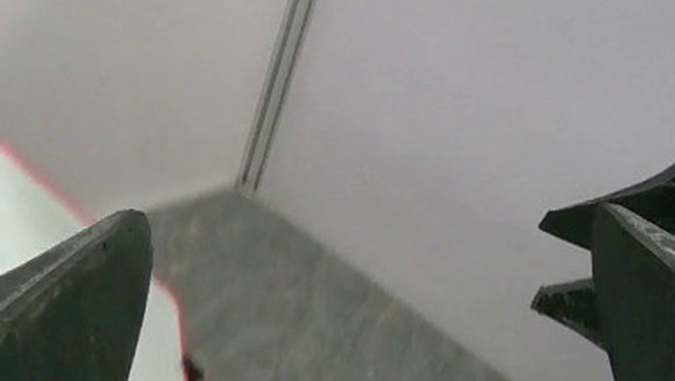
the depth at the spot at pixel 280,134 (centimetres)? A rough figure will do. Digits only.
117
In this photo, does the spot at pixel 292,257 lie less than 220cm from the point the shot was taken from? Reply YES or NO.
YES
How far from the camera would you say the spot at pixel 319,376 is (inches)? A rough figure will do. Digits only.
34
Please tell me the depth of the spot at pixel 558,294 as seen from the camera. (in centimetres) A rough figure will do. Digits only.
40
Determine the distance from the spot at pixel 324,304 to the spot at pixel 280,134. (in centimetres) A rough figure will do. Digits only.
30
